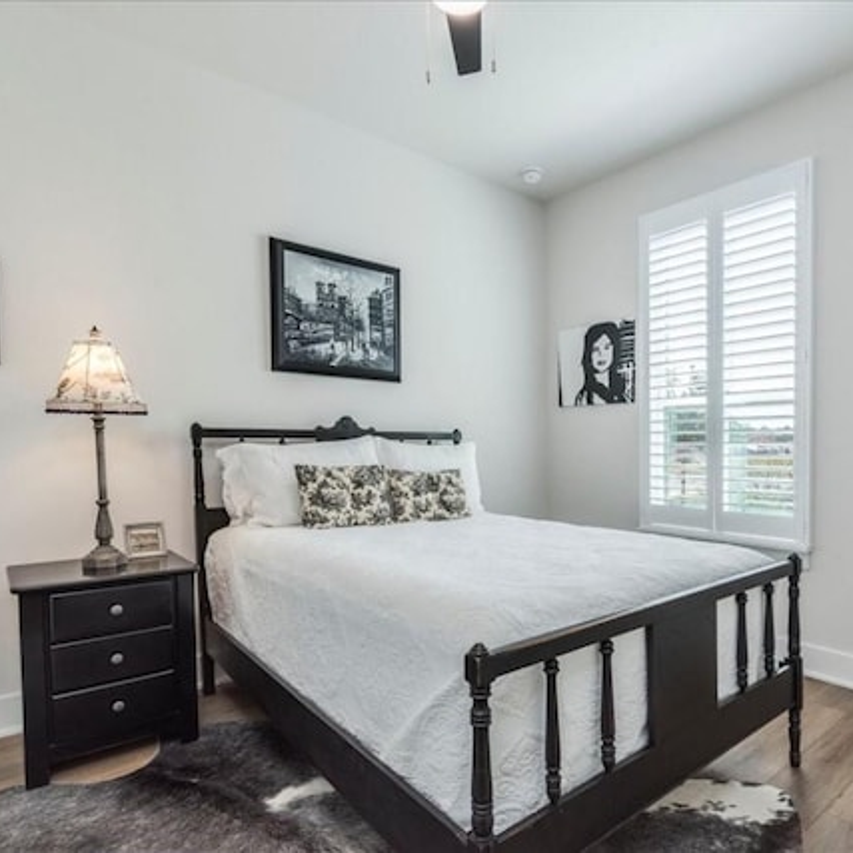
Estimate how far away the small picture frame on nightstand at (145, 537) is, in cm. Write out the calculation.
Endpoints: (123, 539), (166, 539)
True size ≈ 17.0 cm
Apparent size = 166 - 123 = 43 px
Focal length ≈ 610 px
Depth = focal length × true size / apparent size = 610 × 17.0 / 43 = 241.2 cm
